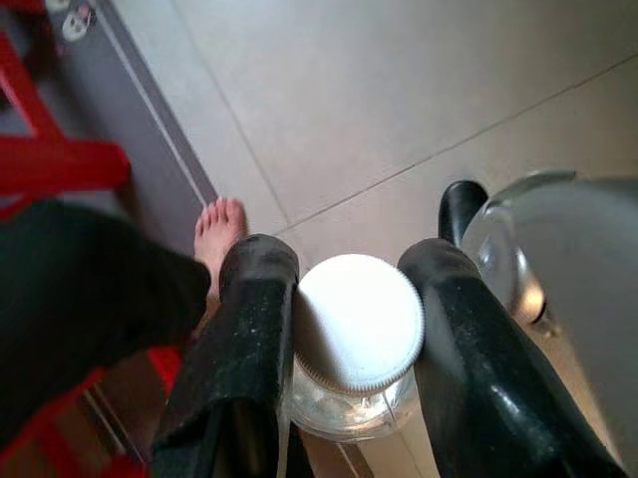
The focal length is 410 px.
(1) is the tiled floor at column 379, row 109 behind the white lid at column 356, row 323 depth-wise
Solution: yes
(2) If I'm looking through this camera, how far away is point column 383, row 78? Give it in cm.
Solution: 59.2 cm or so.
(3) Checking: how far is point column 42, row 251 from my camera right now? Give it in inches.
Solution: Depth: 9.2 in.
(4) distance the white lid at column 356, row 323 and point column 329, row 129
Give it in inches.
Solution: 22.6 in
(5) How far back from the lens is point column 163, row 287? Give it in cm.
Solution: Point column 163, row 287 sits about 33.5 cm away.
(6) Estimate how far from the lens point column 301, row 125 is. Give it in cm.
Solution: Point column 301, row 125 sits about 63.1 cm away.
